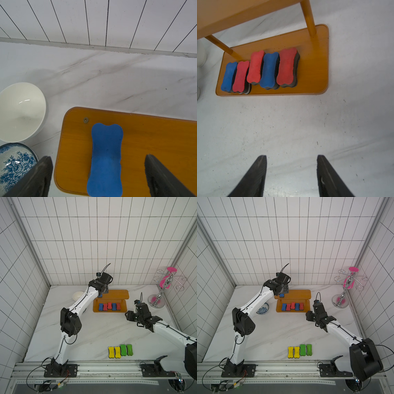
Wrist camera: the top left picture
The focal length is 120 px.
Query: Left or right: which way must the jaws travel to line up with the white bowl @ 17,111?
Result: left
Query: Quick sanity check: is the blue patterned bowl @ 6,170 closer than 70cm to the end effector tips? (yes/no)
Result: yes
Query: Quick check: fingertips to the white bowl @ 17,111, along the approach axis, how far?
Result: 7.2in
